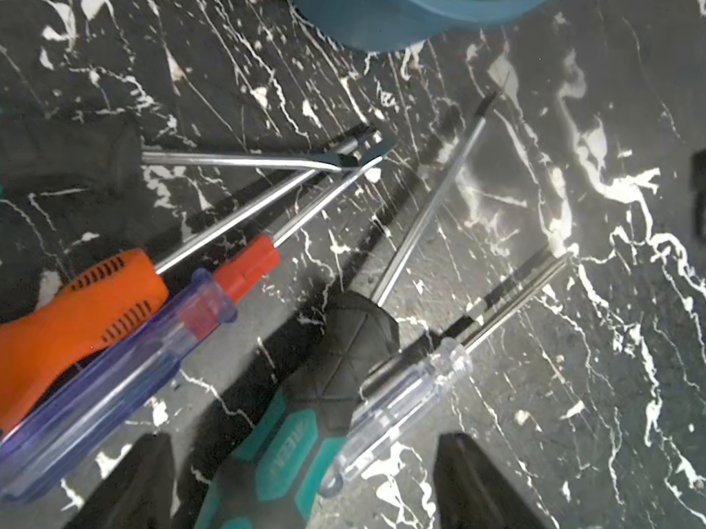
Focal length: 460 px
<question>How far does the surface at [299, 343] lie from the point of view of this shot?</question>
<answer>~18.0 cm</answer>
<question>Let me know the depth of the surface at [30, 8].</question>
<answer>~13.2 cm</answer>
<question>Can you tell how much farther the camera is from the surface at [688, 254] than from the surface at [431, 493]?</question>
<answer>~6.0 cm</answer>
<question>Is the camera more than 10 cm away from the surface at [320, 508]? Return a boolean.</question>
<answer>True</answer>
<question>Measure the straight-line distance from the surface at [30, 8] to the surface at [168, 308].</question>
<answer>~10.2 cm</answer>
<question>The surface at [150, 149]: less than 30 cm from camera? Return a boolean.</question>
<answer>True</answer>
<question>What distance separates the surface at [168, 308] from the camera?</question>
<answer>~14.7 cm</answer>
